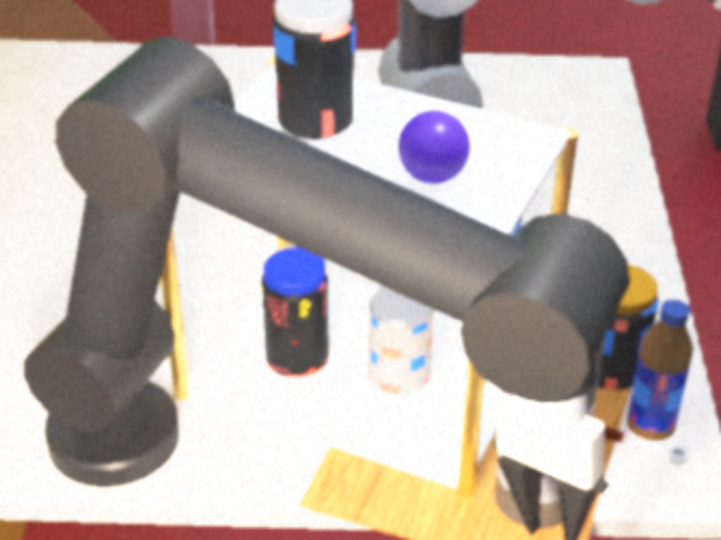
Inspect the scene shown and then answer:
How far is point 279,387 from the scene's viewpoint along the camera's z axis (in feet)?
4.818

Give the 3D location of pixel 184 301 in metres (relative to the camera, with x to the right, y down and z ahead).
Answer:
(-0.217, 0.039, 1.605)

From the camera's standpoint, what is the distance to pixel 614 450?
141.3cm

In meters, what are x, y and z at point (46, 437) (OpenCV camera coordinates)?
(-0.332, 0.177, 1.379)

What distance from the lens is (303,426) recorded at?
4.662 feet

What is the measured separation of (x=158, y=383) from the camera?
149.1cm

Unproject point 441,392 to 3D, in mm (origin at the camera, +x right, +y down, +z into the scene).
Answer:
(92, 138, 1465)

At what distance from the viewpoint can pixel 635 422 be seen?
142.1 cm

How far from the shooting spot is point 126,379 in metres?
1.294

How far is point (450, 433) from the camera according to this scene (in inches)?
55.69

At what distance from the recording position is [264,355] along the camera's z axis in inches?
58.69

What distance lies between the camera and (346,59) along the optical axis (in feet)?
4.238
